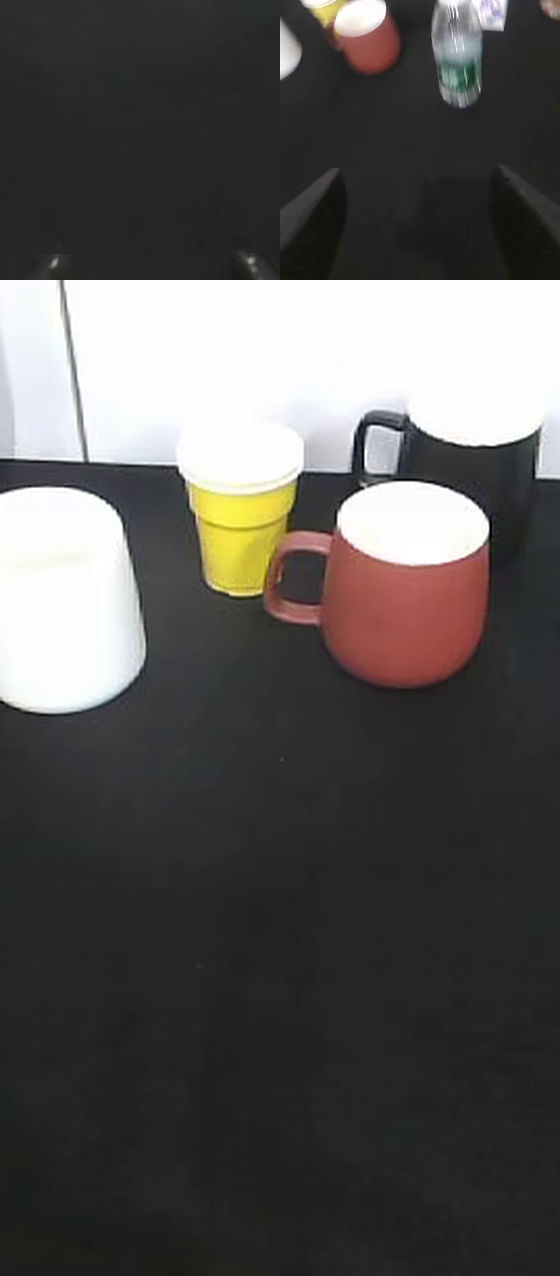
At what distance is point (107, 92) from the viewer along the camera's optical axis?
0.372 m

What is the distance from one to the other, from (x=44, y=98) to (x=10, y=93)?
0.069ft

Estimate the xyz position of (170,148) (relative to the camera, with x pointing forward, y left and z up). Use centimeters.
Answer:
(35.3, -1.8, -0.5)

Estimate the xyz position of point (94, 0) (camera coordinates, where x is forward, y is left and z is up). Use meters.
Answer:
(0.415, 0.031, 0.096)

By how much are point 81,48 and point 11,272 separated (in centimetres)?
15.5

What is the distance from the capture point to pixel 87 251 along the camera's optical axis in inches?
12.41

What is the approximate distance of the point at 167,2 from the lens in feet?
1.371

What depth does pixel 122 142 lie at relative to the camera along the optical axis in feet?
1.159

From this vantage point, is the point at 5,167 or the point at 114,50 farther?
the point at 114,50

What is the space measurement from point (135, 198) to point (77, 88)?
0.275ft

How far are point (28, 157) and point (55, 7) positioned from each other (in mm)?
119

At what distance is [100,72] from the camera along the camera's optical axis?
1.250ft

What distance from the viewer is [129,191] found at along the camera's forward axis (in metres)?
0.336

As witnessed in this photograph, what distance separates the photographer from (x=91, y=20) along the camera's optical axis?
405 mm

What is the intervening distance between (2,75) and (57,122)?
0.051 m

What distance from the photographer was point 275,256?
32.1 cm

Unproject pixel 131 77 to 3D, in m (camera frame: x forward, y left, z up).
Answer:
(0.380, 0.005, 0.040)

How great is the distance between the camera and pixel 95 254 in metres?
0.315

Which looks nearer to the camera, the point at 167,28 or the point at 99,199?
the point at 99,199

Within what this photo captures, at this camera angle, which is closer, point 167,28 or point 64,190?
point 64,190
